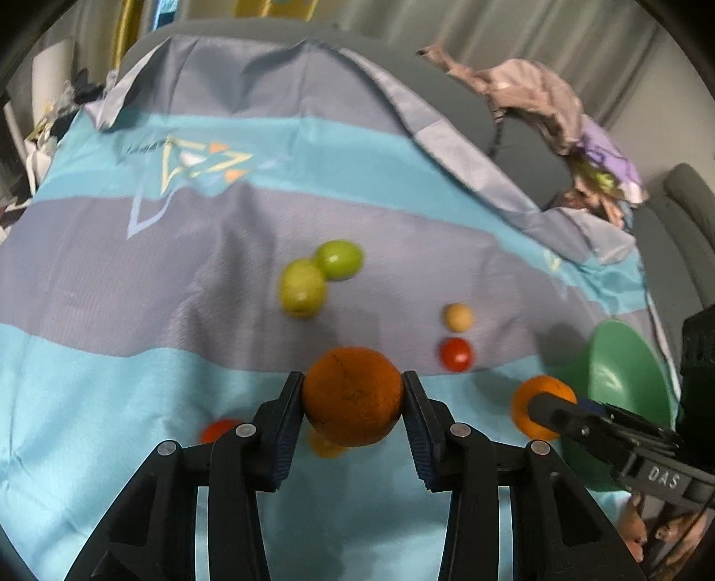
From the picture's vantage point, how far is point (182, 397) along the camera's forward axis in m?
0.12

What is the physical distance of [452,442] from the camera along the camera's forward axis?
7.1 cm

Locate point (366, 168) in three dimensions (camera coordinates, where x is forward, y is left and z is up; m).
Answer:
(0.366, -0.013, 0.174)

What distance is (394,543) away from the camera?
0.10m

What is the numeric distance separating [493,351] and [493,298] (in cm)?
5.8

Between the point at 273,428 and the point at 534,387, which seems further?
the point at 534,387

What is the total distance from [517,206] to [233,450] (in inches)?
21.04

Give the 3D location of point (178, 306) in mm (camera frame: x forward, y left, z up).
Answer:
(144, 110, -8)

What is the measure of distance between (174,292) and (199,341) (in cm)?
4.1

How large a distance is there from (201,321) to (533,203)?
2.163 ft

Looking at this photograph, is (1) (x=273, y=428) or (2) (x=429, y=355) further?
(2) (x=429, y=355)

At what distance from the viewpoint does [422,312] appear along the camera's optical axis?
24.2 centimetres

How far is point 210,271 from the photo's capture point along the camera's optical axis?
16.7 cm

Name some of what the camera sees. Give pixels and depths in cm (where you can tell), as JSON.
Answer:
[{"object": "dark orange", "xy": [351, 396], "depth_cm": 9.4}, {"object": "small yellow fruit", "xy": [324, 446]}, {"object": "red tomato", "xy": [218, 431]}, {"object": "striped cloth", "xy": [133, 268], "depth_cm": 17.0}, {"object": "beige round fruit", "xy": [457, 316], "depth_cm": 23.2}]

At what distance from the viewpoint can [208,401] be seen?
0.14m

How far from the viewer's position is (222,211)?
0.20 meters

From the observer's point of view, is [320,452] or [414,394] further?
[320,452]

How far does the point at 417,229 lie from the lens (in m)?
0.27
